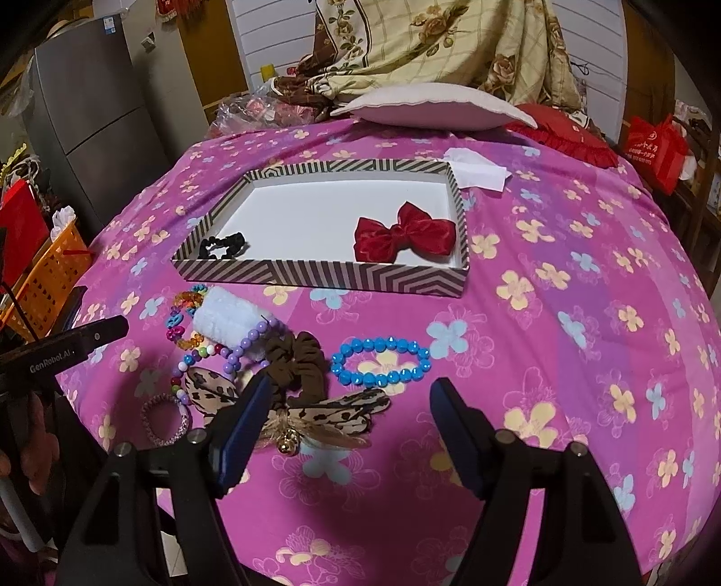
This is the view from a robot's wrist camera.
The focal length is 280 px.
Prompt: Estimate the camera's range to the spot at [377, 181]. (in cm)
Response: 38.2 cm.

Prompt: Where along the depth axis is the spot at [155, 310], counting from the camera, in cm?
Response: 28.9 cm.

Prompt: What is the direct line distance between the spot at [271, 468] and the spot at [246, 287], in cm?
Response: 18.8 cm.

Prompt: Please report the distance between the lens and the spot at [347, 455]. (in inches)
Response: 6.7 in.

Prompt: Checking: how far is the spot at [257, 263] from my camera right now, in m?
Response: 0.251 m.

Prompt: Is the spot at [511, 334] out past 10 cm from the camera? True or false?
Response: True.

